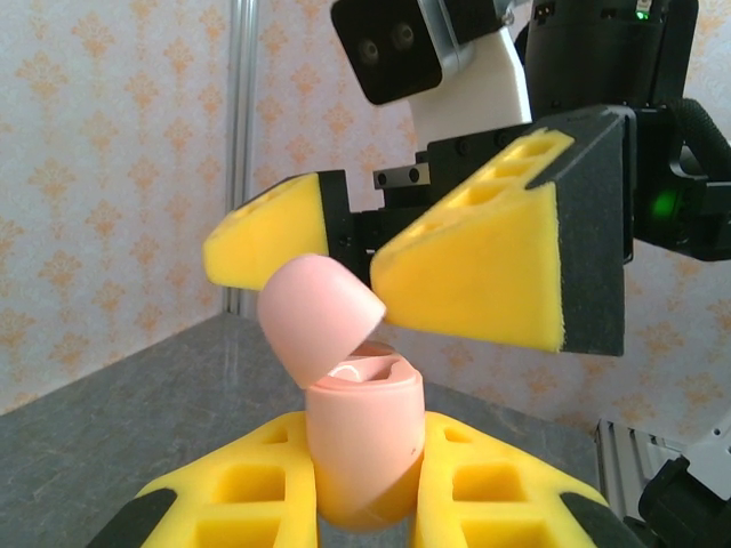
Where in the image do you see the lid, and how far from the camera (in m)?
(314,309), 0.071 m

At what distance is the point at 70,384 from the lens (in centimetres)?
63.6

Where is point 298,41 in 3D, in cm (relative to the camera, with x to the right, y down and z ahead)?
(-10.7, -40.7, 77.9)

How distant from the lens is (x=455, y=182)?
162mm

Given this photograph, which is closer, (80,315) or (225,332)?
(80,315)

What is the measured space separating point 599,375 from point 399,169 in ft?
2.142

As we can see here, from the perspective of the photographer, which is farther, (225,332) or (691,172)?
(225,332)

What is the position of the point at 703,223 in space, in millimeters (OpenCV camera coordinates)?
(164, -25, 213)

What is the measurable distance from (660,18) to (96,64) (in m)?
0.654

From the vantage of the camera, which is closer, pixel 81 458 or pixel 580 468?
pixel 81 458

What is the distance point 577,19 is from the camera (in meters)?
0.186

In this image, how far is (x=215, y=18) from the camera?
75.6 cm

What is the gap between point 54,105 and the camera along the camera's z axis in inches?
22.12

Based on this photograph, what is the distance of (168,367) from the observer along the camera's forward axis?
2.322 ft

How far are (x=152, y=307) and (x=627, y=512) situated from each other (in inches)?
30.15

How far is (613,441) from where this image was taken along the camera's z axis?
0.666 m

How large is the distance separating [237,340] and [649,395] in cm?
68.2

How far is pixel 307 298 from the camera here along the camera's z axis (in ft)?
0.233

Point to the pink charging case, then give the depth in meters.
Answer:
(363, 440), 0.067 meters
